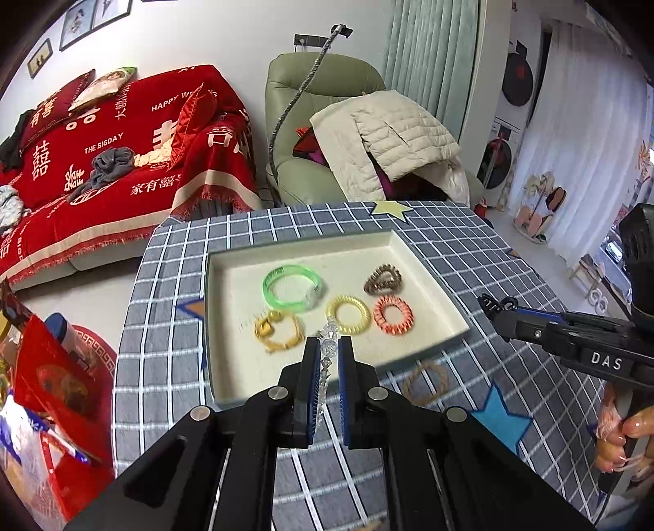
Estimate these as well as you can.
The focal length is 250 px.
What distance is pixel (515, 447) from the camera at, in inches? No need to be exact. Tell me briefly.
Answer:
In camera coordinates, pixel (515, 447) has a depth of 7 in.
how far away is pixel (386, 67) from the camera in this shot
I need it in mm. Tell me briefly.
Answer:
Pixel (386, 67) lies at roughly 1323 mm from the camera.
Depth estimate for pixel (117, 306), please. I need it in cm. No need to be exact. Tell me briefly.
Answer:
The depth of pixel (117, 306) is 88 cm.
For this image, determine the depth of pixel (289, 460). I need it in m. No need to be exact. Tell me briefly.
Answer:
From the lens, pixel (289, 460) is about 0.18 m away.
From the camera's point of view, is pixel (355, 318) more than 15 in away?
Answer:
Nope.
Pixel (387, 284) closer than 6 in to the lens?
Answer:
Nope.
